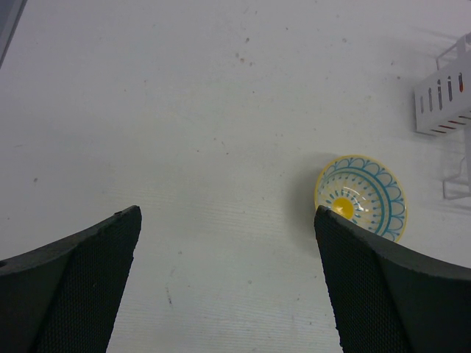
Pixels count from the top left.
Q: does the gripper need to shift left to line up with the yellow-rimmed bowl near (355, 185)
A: no
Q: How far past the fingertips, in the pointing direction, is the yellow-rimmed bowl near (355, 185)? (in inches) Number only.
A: 6.7
